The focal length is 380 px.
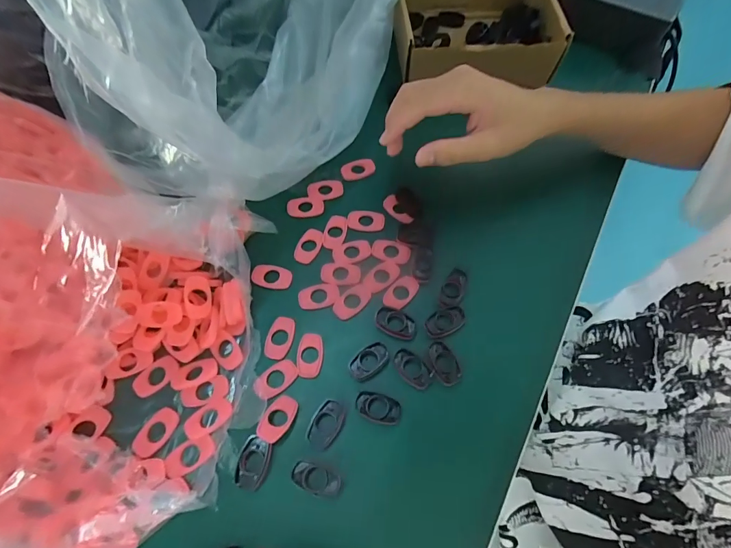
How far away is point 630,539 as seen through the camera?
304 millimetres

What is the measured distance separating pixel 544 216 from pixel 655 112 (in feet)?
0.393

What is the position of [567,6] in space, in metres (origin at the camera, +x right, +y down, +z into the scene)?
(0.228, -0.302, 0.430)

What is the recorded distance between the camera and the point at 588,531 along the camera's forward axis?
12.36 inches

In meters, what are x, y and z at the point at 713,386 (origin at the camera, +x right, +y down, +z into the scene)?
(0.259, 0.084, 0.284)

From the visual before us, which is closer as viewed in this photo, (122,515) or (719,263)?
(122,515)

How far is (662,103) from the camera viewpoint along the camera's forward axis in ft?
1.067

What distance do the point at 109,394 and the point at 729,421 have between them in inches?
17.37

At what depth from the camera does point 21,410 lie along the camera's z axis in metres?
0.251

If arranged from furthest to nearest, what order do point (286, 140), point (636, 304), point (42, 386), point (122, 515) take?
1. point (286, 140)
2. point (636, 304)
3. point (42, 386)
4. point (122, 515)

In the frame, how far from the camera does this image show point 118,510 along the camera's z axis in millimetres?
230

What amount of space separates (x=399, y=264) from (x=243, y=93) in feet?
0.884

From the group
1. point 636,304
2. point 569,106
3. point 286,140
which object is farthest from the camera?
point 286,140

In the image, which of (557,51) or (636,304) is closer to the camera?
(636,304)

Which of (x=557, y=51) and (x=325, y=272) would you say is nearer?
(x=325, y=272)

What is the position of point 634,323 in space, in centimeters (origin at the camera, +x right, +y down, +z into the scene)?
(24.2, 4.5, 34.3)

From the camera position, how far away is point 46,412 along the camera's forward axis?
0.841ft

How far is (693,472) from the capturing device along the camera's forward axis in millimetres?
284

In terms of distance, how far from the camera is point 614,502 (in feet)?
1.042

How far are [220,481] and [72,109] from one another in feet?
0.911

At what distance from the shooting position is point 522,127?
0.293 meters

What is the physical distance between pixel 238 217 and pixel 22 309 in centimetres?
16.0

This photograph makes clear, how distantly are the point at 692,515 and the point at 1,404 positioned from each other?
48.4cm
